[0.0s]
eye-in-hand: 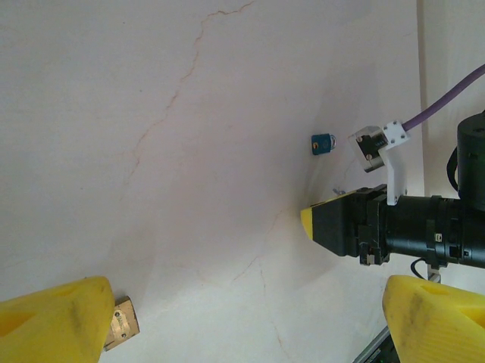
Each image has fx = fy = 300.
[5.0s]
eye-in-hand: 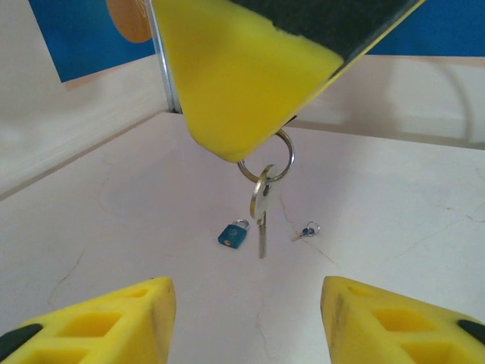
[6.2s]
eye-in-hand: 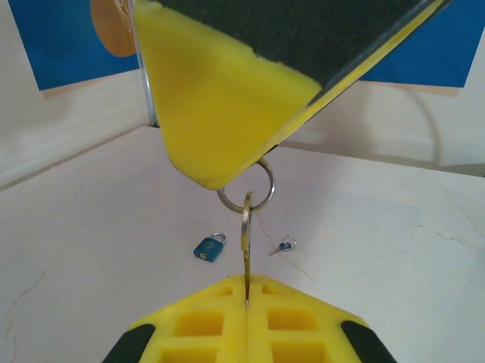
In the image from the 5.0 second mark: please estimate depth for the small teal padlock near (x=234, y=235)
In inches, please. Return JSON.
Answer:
{"answer_in": 13.2}
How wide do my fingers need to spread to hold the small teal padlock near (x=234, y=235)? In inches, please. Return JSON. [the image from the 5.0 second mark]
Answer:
{"answer_in": 1.0}
